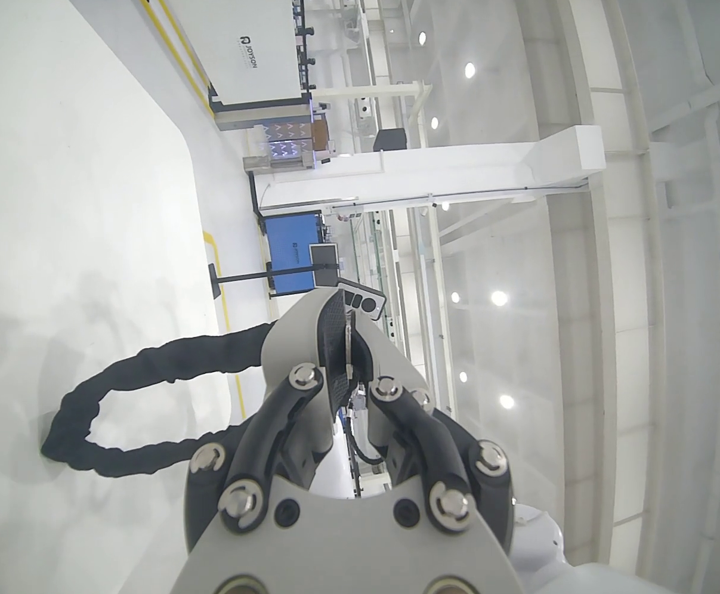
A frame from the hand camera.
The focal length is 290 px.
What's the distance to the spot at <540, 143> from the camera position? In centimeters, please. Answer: Maybe 378.8 centimeters.
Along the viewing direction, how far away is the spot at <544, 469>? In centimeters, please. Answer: About 393.3 centimeters.
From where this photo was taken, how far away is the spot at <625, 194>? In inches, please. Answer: The spot at <625, 194> sits about 130.8 inches away.
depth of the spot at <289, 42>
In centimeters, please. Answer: Roughly 259.9 centimeters.
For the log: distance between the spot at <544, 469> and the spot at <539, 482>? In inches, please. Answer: Around 9.5 inches, point to point.
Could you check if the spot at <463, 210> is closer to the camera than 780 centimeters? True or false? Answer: true
